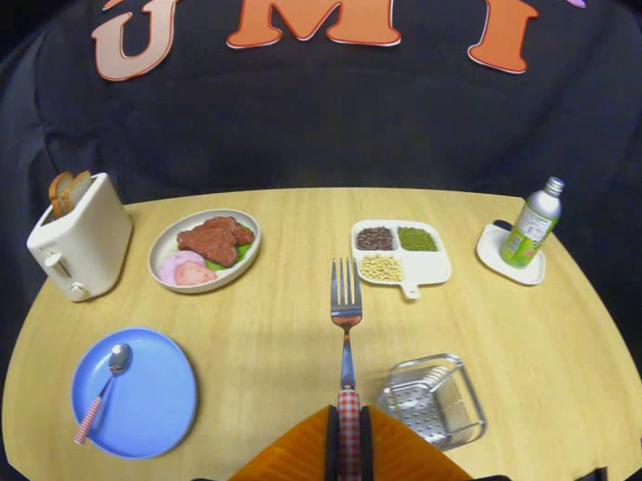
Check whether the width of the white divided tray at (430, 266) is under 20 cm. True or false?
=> True.
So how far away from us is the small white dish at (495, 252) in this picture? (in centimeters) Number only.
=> 48.8
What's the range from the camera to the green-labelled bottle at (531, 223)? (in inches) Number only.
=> 15.9
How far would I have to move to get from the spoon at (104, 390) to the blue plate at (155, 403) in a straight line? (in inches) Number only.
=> 3.5
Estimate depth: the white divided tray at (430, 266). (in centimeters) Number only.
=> 44.6
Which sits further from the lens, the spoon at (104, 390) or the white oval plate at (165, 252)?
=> white oval plate
